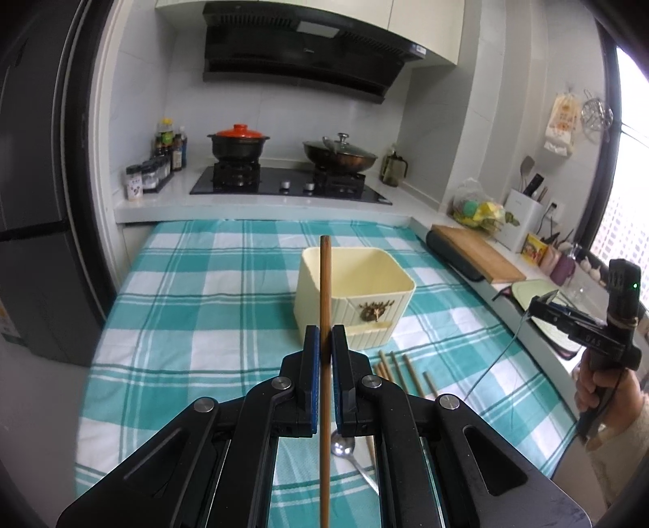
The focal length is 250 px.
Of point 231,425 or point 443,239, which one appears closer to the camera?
point 231,425

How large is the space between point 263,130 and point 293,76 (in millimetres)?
308

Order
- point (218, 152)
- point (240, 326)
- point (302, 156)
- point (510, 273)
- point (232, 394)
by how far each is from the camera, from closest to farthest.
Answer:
point (232, 394) < point (240, 326) < point (510, 273) < point (218, 152) < point (302, 156)

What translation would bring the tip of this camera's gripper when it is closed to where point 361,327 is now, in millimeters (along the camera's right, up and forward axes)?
(58, -52, 231)

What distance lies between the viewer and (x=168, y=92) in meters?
0.79

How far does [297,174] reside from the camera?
1084 mm

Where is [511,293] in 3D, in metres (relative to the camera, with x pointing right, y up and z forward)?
(0.484, -0.061, 0.507)

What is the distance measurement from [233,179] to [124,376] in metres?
0.76

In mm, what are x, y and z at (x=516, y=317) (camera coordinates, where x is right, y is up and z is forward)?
(467, -117, 461)

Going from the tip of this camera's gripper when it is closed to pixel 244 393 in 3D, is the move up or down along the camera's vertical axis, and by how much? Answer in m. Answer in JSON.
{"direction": "down", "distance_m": 0.132}

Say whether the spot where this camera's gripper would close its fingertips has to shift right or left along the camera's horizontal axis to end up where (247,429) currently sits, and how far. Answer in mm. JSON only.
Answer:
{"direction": "left", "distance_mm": 18}

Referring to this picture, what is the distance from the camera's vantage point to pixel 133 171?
0.56 metres

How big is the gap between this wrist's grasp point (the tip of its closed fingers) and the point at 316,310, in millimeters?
198

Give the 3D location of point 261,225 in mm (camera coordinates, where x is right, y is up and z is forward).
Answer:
(-176, 125, 704)

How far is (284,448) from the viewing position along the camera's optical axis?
24.4cm

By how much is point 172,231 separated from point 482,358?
81.4 centimetres

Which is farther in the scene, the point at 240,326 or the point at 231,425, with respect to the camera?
the point at 240,326

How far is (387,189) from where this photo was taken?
118.6cm

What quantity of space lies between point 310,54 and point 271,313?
3.403ft

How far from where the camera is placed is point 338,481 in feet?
0.70

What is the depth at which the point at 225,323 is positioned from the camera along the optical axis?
0.39 metres

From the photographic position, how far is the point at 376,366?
0.37 meters

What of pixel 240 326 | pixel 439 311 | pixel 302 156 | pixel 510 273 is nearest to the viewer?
pixel 240 326

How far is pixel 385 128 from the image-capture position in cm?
120.9

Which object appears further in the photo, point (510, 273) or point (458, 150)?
point (458, 150)

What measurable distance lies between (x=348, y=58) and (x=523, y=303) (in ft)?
3.69

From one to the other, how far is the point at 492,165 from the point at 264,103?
110.0 centimetres
